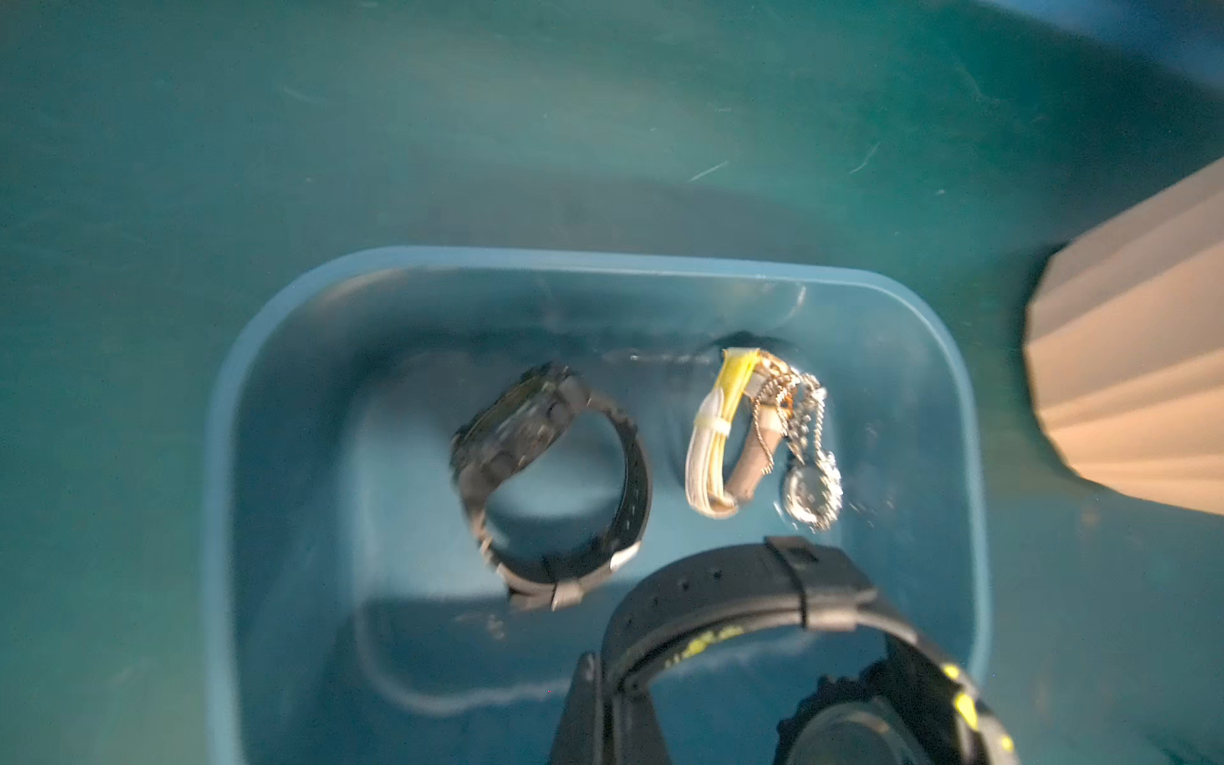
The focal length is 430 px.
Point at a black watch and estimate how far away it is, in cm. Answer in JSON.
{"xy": [520, 426], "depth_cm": 13.6}
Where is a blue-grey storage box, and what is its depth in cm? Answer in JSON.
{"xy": [371, 651], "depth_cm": 16.0}
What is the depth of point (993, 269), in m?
0.245
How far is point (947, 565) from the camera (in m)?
0.155
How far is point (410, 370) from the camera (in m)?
0.168
